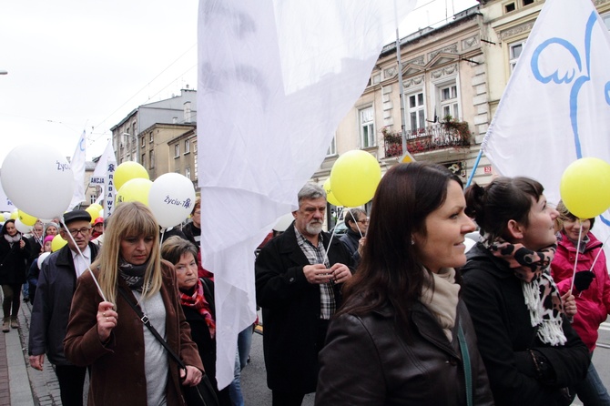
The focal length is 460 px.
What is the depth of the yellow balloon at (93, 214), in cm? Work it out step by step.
Opposite edges: (86, 207), (94, 222)
Real size ≈ 32.0 cm
Size in the image = √((94 - 86)² + (222 - 207)²) = 17 px
Distance = focal length × real size / size in the image = 460 × 32.0 / 17 = 865.9 cm
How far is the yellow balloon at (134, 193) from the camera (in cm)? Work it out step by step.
Opposite edges: (117, 191), (149, 191)
Real size ≈ 34.2 cm
Size in the image = 149 - 117 = 32 px
Distance = focal length × real size / size in the image = 460 × 34.2 / 32 = 491.6 cm
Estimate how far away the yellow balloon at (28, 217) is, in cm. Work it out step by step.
Opposite edges: (17, 210), (37, 220)
Real size ≈ 39.2 cm
Size in the image = √((37 - 17)² + (220 - 210)²) = 22 px
Distance = focal length × real size / size in the image = 460 × 39.2 / 22 = 819.6 cm
